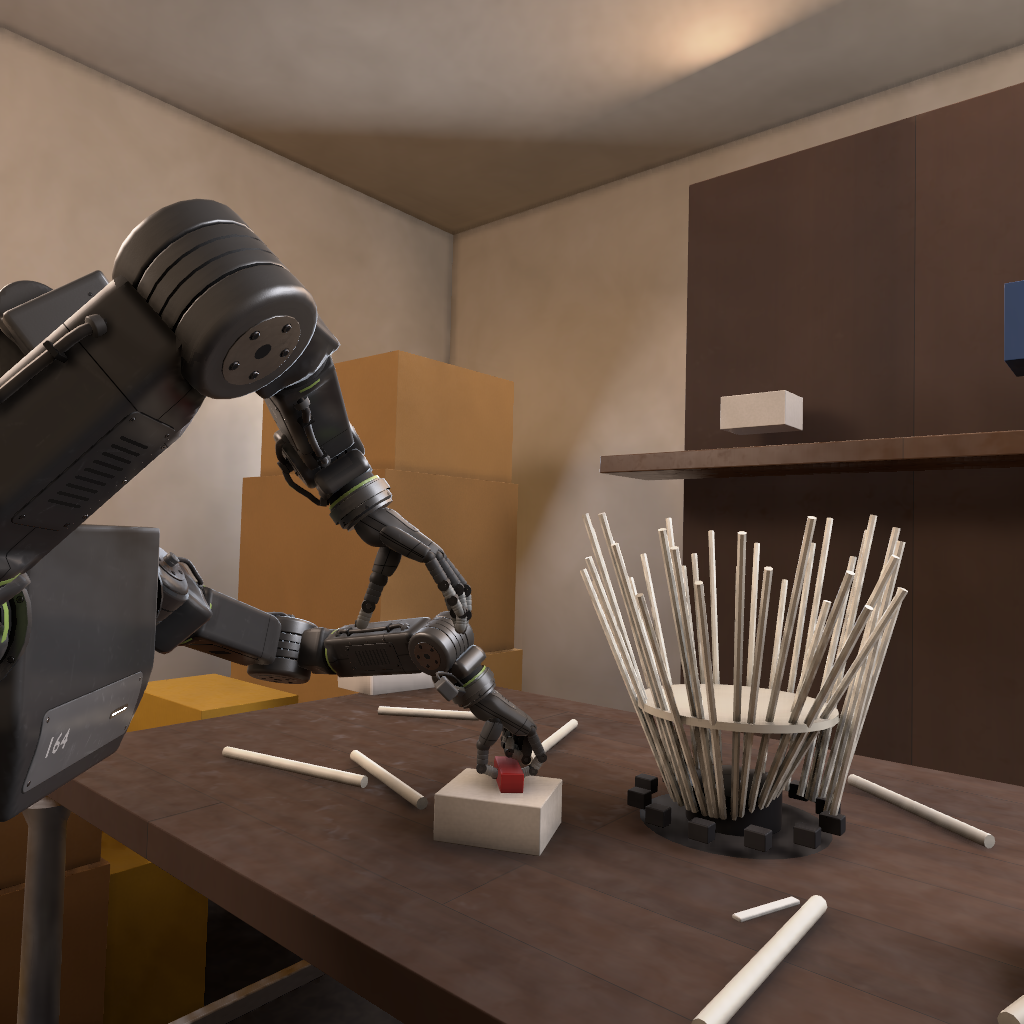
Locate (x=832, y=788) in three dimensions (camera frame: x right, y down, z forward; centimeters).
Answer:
(43.5, 37.6, 103.4)

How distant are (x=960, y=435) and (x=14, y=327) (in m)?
1.675

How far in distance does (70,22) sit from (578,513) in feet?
7.664

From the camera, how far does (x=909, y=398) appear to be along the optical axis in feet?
6.458

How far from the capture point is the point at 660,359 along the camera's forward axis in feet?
9.701

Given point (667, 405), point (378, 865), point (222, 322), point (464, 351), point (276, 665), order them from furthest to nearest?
point (464, 351)
point (667, 405)
point (276, 665)
point (378, 865)
point (222, 322)

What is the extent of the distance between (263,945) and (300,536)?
1.167m

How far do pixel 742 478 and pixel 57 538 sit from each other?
2.012m

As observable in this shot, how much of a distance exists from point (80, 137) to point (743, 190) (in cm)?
209.6

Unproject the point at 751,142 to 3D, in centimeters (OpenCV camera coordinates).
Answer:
(86.8, -133.8, 275.7)

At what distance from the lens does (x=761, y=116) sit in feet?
8.649

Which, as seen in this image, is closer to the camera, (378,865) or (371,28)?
(378,865)

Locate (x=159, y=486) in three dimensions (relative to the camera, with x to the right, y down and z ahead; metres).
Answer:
(-1.216, -0.088, 2.626)

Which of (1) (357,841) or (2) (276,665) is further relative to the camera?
(2) (276,665)

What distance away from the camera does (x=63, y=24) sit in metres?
2.252

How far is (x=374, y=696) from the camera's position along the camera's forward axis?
183.4cm

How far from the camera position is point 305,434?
0.648m

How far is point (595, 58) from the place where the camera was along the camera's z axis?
2345 mm

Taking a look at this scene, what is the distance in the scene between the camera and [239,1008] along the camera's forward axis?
1.538m

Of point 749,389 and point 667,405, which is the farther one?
point 667,405

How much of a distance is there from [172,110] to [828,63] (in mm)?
2187

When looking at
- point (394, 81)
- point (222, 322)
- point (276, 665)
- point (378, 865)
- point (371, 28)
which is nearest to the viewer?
point (222, 322)

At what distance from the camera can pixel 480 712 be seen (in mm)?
1003
